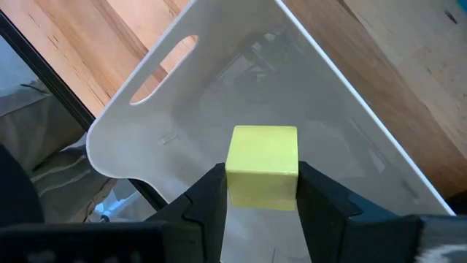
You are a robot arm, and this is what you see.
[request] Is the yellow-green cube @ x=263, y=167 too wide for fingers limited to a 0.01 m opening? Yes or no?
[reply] Yes.
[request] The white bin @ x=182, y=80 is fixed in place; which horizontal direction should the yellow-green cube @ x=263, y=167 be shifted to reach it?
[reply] left
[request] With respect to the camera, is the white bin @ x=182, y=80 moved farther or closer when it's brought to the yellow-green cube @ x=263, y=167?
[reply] closer
